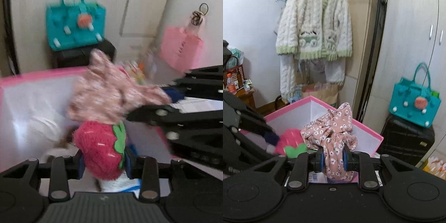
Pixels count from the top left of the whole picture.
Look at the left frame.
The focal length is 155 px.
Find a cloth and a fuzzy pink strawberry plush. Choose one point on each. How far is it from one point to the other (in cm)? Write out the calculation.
Cloth: pixel (110, 98), depth ≈ 14.9 cm
Fuzzy pink strawberry plush: pixel (100, 147), depth ≈ 12.7 cm
Difference in the image plane ≈ 4.5 cm
Depth difference = 14.9 - 12.7 = 2.2 cm
Straight-line distance = √(difference in the image plane² + depth difference²) = √(4.5² + 2.2²) = 5.0 cm
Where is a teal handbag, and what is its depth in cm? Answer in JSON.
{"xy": [75, 25], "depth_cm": 63.9}
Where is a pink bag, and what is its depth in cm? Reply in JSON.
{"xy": [180, 48], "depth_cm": 86.5}
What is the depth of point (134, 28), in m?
0.97
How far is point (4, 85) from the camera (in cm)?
21.3
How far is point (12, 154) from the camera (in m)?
0.18
